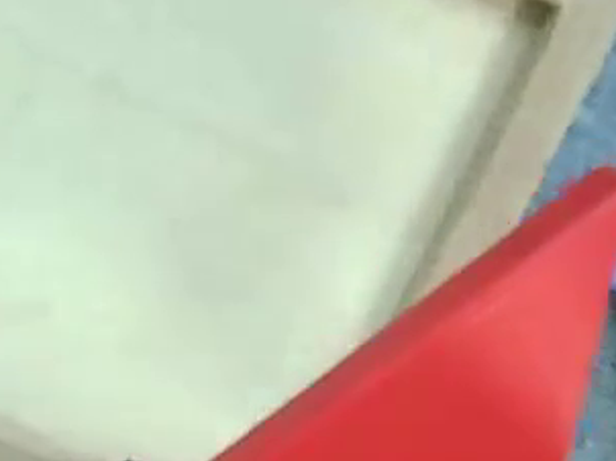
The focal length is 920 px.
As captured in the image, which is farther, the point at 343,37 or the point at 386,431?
the point at 343,37

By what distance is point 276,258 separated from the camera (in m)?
0.158

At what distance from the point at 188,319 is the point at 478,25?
68mm

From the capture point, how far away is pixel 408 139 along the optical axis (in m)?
0.154

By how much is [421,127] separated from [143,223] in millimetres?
49

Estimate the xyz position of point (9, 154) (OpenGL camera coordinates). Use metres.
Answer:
(-0.050, 0.013, -0.153)

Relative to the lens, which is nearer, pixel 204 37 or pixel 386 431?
pixel 386 431

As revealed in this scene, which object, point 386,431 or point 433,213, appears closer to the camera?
point 386,431

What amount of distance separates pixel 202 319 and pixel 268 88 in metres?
0.041

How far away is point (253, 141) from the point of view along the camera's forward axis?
0.154 m

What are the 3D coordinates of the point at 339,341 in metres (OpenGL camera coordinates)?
(0.006, -0.020, -0.161)

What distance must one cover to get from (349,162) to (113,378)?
57 mm

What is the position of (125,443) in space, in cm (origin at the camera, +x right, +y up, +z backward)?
(-3.3, -3.9, -16.4)

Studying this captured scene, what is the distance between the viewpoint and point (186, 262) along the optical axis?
6.22 inches

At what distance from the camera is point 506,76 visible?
0.492 ft

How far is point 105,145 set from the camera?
153 mm

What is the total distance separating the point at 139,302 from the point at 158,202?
18 mm

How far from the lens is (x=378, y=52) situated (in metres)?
0.151

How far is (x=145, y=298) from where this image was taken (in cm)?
15.9

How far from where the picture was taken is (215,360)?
16.2cm

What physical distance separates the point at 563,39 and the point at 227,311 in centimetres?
6.9
